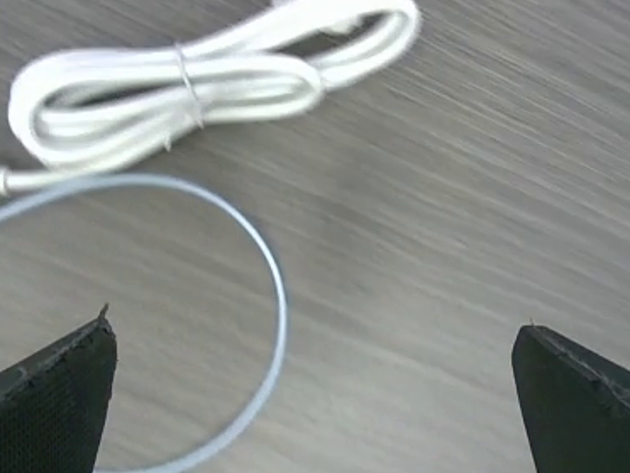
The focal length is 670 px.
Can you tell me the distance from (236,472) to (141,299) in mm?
91

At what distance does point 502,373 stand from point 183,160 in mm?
181

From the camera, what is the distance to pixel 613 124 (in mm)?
323

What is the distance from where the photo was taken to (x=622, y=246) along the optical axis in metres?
0.324

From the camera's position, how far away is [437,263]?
0.315 metres

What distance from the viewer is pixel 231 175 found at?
0.304 m

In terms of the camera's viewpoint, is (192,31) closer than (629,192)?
Yes

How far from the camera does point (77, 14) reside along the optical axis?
0.296 metres

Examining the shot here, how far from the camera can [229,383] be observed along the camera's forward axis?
30.5 centimetres

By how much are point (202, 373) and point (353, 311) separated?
0.075 metres

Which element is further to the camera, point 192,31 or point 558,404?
point 192,31

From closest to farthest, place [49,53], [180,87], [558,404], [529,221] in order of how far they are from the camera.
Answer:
[558,404], [180,87], [49,53], [529,221]

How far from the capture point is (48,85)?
26.8 centimetres

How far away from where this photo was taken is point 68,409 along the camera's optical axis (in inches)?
4.81

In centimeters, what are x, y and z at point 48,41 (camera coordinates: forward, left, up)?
(29.5, 11.6, 8.5)

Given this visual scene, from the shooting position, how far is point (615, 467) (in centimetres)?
9.9

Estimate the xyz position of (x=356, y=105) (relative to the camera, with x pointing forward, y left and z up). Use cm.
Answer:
(30.9, -1.9, 6.0)

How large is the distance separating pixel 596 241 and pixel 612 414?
243 millimetres

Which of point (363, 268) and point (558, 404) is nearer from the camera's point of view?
point (558, 404)

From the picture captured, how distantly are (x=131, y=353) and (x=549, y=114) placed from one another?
0.742 feet

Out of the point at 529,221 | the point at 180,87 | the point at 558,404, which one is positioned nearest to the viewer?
the point at 558,404

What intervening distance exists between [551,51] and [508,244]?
9.5 centimetres

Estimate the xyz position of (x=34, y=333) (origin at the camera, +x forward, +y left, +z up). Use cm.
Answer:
(29.6, 12.4, -4.3)
